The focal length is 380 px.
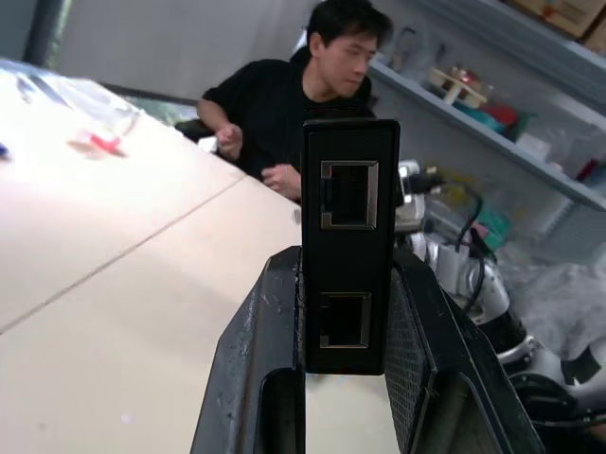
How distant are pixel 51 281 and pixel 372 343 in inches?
13.08

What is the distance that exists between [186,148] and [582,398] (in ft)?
2.447

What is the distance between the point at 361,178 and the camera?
0.080m

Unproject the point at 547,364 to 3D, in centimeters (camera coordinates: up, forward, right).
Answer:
(-14.9, 40.2, 26.6)

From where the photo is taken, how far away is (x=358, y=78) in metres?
0.978

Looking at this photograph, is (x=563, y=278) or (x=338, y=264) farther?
(x=563, y=278)

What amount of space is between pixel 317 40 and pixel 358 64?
0.123 meters

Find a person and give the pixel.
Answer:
[285, 105]

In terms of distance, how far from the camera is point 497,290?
408 millimetres

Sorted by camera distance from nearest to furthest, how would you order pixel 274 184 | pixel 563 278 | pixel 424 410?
1. pixel 424 410
2. pixel 274 184
3. pixel 563 278

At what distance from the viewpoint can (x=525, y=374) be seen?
0.393 metres

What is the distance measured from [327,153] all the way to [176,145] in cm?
74.5

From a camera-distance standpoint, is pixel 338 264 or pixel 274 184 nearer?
pixel 338 264

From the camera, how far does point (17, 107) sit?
543 mm

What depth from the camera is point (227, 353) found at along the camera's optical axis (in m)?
0.065

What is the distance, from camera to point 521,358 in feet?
1.317

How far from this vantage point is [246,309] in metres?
0.072

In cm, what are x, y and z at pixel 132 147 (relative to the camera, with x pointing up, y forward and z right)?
(14.0, 63.6, -29.3)

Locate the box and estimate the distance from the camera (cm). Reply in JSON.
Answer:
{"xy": [349, 246], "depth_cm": 8.3}
